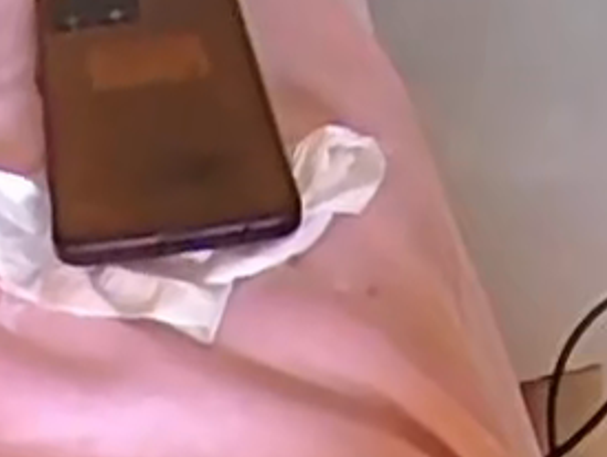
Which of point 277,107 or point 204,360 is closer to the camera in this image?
point 204,360

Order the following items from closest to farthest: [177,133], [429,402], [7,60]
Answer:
1. [429,402]
2. [177,133]
3. [7,60]

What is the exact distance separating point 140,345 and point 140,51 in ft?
0.421

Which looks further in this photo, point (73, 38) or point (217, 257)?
point (73, 38)

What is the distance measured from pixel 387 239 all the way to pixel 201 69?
0.309ft

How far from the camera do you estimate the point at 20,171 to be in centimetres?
47.1

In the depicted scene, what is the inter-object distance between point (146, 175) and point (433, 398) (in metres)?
0.115

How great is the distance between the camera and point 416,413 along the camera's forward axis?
40.4 centimetres

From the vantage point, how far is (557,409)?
89.9cm

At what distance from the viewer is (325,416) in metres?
0.399

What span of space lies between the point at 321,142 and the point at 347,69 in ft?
0.235

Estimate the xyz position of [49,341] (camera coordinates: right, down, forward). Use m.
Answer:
(-0.073, 0.033, 0.421)

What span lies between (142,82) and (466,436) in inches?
6.54

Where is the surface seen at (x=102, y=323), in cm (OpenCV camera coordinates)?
(-5.8, 2.7, 41.9)

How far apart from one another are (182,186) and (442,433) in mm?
112

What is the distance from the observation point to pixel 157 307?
41.8cm

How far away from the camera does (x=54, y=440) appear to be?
1.314 feet

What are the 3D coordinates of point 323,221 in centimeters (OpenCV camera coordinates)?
(0.6, -0.2, 44.9)

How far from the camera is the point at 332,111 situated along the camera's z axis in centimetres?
50.1

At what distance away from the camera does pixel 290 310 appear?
0.431 metres

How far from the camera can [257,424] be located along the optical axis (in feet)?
1.305

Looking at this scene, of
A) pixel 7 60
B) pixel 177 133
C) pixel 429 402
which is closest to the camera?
pixel 429 402

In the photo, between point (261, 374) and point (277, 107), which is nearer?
point (261, 374)
